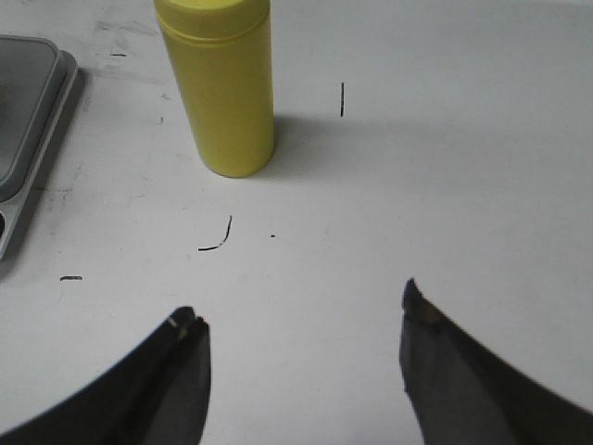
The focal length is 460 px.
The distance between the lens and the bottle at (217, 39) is 24.0 centimeters.
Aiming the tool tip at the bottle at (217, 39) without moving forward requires 4.4 centimeters to the left and 7.1 centimeters up.
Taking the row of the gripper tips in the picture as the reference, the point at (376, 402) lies below it.
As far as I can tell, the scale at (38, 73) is 36.2 centimeters from the camera.
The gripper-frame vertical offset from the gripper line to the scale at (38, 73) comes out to 4.5 centimeters up.
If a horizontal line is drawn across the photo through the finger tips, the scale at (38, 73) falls above it.
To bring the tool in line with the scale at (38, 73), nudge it left.
